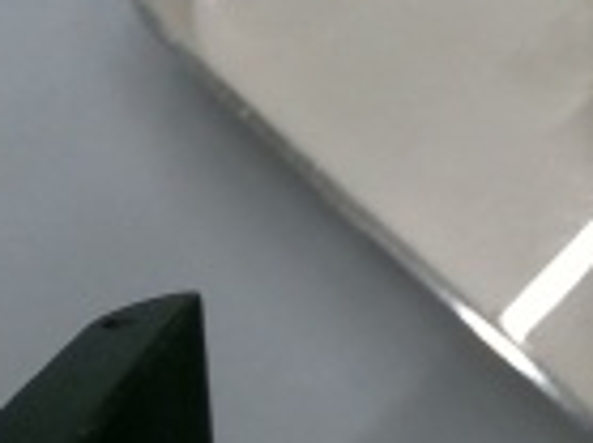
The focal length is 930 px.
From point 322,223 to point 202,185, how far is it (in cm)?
2.2

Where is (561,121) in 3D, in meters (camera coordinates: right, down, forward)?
(0.049, -0.018, 0.166)

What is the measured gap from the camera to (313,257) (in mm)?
159

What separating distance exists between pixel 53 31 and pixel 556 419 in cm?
11.9

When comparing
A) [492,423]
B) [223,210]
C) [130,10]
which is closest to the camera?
[492,423]

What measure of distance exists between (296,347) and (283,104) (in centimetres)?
4.7

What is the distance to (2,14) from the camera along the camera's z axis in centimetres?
19.0

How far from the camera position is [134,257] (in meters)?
0.162

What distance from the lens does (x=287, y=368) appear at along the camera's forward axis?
0.149 meters

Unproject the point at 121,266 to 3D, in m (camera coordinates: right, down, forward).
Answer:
(-0.029, 0.008, 0.161)

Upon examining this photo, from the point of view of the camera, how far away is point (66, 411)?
0.075 meters

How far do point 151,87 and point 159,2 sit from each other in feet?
0.053

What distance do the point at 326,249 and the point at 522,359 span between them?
0.044m

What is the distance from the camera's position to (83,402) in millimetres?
76

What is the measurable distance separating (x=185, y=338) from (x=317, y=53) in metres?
0.096

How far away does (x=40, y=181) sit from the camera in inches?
6.72

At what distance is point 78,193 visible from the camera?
0.169 meters

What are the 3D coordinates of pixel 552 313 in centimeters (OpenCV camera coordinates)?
(4.2, 1.5, 14.7)

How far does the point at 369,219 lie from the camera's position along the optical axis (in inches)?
5.58

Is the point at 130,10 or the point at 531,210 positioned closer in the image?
the point at 531,210

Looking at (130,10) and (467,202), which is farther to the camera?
(130,10)

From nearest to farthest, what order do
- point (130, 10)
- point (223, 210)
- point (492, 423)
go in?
point (492, 423)
point (223, 210)
point (130, 10)
